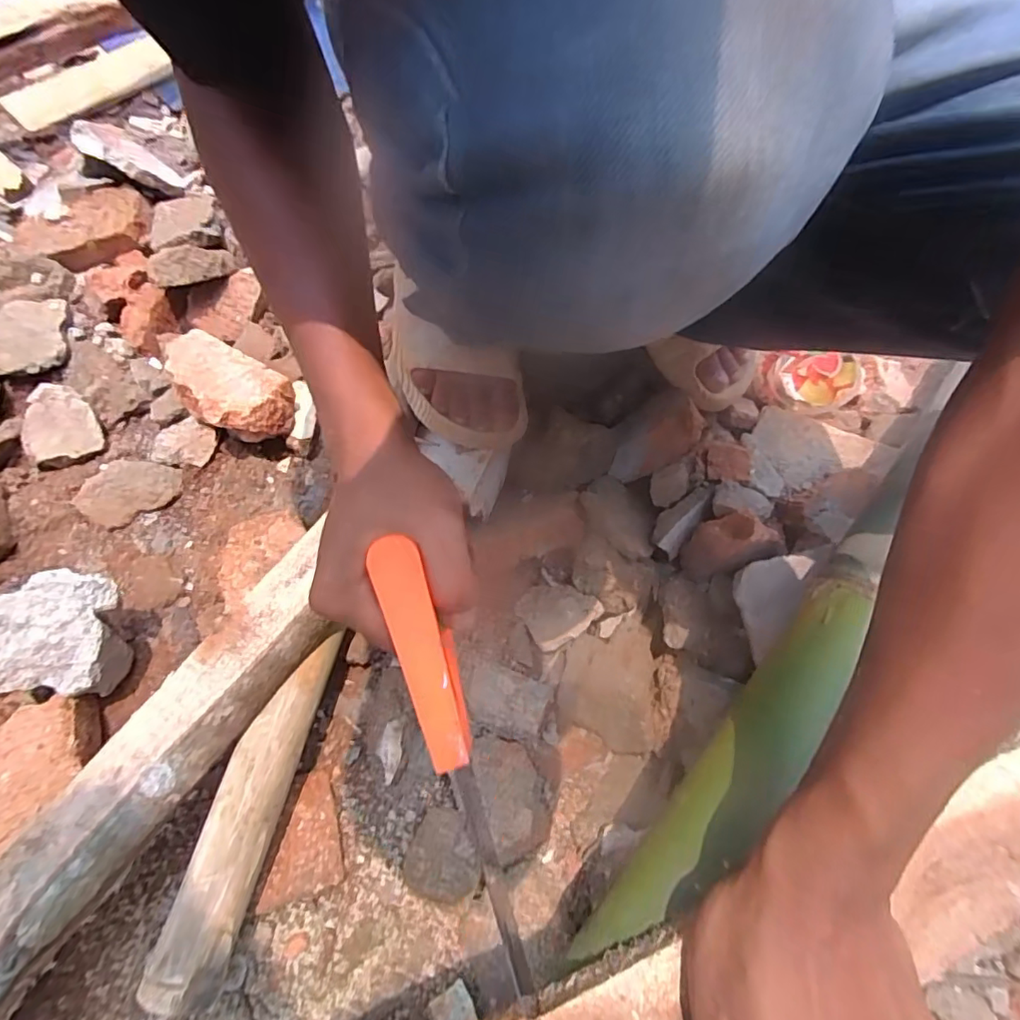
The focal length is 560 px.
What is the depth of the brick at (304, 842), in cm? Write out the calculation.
Edges: (323, 770), (265, 914)
Actual size: about 11.7 cm
Size in the image = sqrt((323 - 265)^2 + (914 - 770)^2) = 155 px
Depth = focal length * actual size / size in the image = 560 * 11.7 / 155 = 42.3 cm
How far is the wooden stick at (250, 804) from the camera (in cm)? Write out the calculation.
Edges: (330, 637), (170, 1019)
Actual size: about 28.8 cm
Size in the image = sqrt((330 - 170)^2 + (1019 - 637)^2) = 414 px
Depth = focal length * actual size / size in the image = 560 * 28.8 / 414 = 39.0 cm
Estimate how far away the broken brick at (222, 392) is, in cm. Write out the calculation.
Edges: (164, 354), (293, 425)
Actual size: about 14.7 cm
Size in the image = sqrt((293 - 164)^2 + (425 - 354)^2) = 147 px
Depth = focal length * actual size / size in the image = 560 * 14.7 / 147 = 56.0 cm
